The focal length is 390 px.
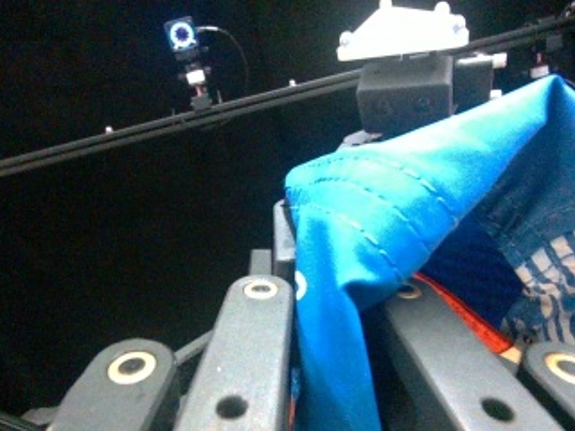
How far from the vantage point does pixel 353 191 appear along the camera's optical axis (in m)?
0.077

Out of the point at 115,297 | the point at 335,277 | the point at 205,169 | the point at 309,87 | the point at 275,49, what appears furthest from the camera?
the point at 115,297

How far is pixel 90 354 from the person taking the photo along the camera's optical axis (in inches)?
52.44

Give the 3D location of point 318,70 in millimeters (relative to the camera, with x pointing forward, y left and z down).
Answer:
(1061, -84, -392)

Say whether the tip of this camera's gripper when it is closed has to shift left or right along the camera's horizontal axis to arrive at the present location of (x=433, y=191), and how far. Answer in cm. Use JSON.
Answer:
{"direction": "right", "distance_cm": 2.2}

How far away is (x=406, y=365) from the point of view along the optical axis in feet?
0.203

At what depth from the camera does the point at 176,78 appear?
105.7cm

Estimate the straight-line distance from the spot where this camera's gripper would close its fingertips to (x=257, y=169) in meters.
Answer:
1.044

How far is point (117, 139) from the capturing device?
1.025 metres

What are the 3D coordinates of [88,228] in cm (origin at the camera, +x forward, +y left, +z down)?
(117.8, 61.4, 4.2)

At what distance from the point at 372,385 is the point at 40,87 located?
1260mm

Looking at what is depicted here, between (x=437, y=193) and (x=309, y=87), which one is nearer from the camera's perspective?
(x=437, y=193)

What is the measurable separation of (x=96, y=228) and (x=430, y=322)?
1270 mm

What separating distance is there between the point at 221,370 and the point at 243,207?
1.129 meters

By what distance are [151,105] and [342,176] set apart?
3.651 feet

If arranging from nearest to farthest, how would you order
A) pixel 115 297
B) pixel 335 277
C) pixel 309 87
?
pixel 335 277 → pixel 309 87 → pixel 115 297

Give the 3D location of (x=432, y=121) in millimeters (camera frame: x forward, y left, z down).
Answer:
(197, -72, -47)

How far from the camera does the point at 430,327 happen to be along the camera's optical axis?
0.221 feet

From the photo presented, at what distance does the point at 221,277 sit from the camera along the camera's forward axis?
4.073ft

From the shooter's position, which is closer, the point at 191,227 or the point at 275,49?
the point at 275,49

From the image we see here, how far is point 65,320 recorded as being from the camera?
1.281 metres

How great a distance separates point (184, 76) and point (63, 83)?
341 millimetres

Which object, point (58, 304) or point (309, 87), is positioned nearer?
point (309, 87)

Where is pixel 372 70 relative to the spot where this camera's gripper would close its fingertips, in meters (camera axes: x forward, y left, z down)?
(0.084, -0.038, -0.081)

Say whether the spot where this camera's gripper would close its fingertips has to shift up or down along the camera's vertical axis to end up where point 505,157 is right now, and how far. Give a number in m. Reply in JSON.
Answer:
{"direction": "up", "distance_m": 0.019}

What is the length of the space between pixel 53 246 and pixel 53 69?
532 millimetres

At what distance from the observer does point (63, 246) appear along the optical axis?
119.3 centimetres
